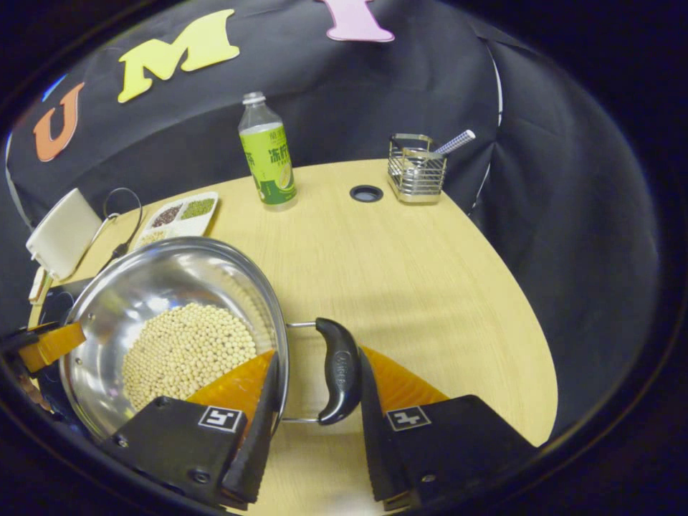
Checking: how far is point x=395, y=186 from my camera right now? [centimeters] Looks like 36.1 centimetres.
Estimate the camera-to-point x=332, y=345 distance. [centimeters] About 12.5 centimetres from the camera.
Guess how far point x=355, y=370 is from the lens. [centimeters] Roughly 11.0 centimetres from the viewpoint.
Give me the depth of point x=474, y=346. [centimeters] Point x=474, y=346 sits about 19.0 centimetres away.
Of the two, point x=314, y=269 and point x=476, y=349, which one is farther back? Point x=314, y=269.
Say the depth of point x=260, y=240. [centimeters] The depth is 30.6 centimetres.
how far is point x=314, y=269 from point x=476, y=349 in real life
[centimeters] Looks like 20.8 centimetres.
